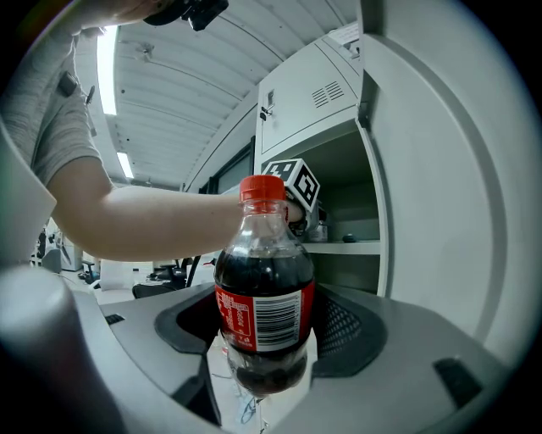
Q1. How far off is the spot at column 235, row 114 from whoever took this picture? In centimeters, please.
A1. 145.1 centimeters

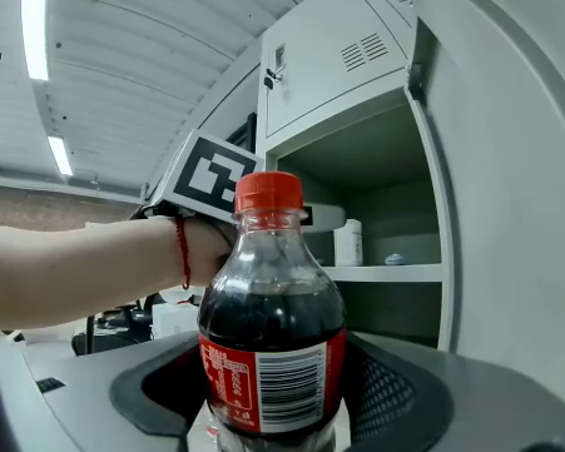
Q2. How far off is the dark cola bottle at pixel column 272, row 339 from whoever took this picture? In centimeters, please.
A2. 5.9 centimeters

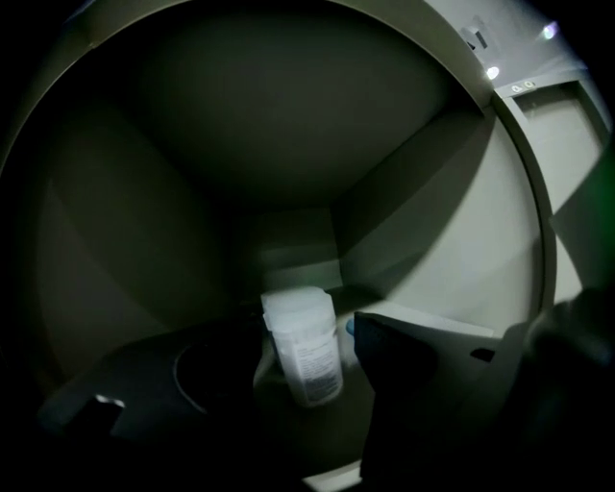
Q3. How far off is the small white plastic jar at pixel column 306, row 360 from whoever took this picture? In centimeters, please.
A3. 6.7 centimeters

